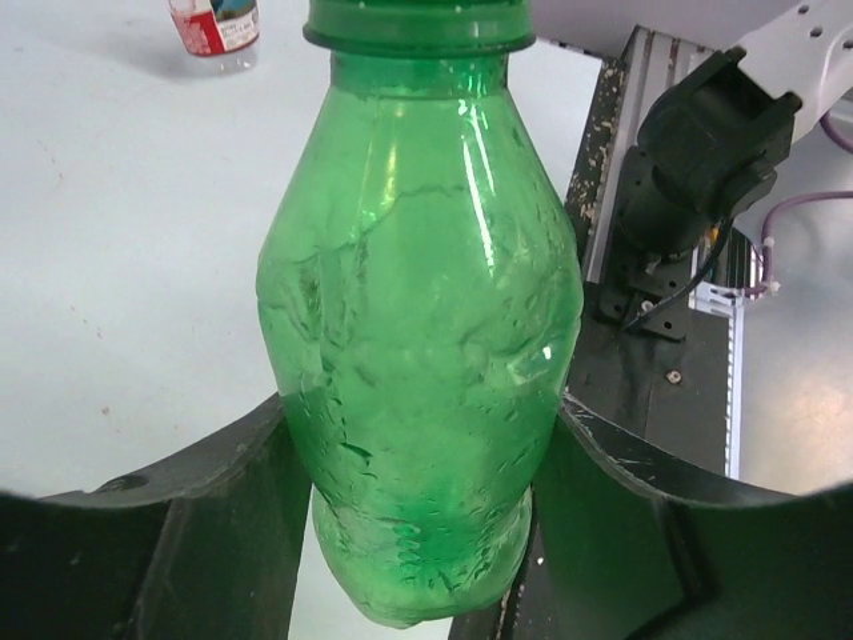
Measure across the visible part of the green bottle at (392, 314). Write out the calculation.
Physical span ≈ 6.2 cm
Endpoints: (260, 314), (579, 314)
Span in the image = 579 - 260 = 319 px
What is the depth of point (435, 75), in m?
0.075
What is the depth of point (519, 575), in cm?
31.4
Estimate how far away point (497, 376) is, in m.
0.093
